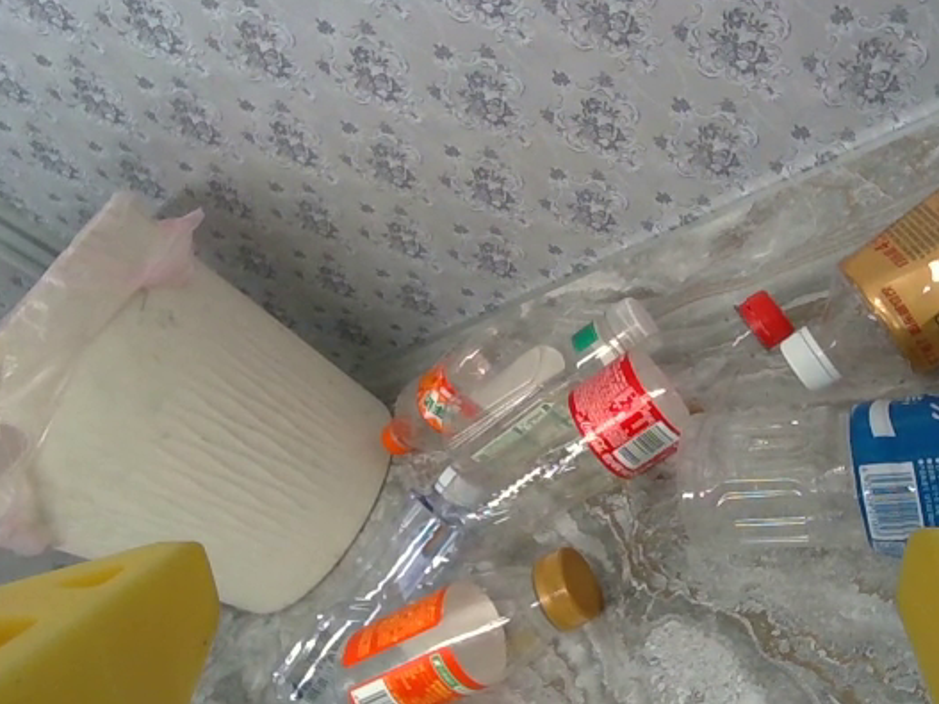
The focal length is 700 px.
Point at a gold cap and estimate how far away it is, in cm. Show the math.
Position in the image: (569, 587)
Edge pixels: (549, 555), (583, 624)
Apparent span = sqrt((583 - 549)**2 + (624 - 555)**2) = 77 px
Real span ~ 3.8 cm
Depth = focal length * real span / apparent span = 700 * 3.8 / 77 = 34.5 cm
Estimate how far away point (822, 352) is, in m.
0.329
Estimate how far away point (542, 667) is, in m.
0.383
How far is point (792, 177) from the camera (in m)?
0.492
